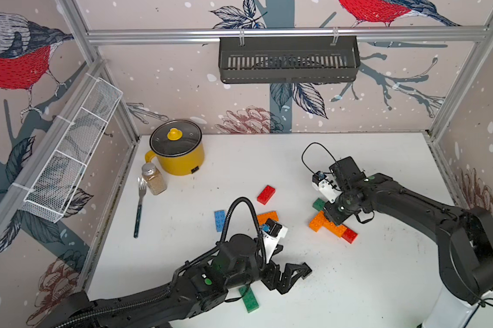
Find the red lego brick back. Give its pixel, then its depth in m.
(266, 194), 1.034 m
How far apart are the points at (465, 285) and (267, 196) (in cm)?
62.9
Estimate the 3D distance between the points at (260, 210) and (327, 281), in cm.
29.9
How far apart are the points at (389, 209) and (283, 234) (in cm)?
23.4
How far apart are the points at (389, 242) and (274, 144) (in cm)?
55.0
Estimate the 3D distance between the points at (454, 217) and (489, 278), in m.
0.101
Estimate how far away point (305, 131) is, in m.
1.260
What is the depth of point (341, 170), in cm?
76.3
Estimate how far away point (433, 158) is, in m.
1.174
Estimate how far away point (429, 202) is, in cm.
56.2
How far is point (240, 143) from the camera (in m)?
1.250
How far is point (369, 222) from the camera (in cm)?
77.7
